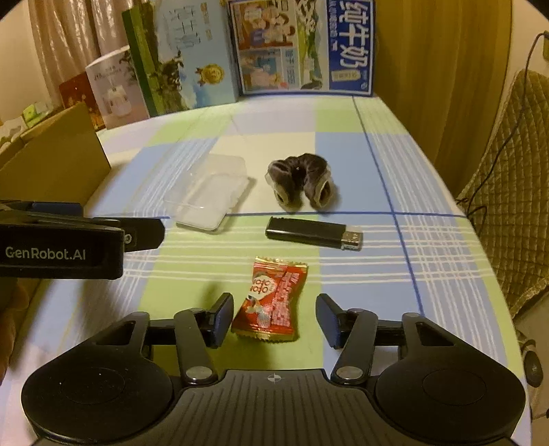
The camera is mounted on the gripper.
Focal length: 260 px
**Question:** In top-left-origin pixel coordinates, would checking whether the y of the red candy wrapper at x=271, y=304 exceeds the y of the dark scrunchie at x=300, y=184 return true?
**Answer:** yes

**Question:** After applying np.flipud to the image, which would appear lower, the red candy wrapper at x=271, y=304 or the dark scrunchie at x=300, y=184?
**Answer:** the dark scrunchie

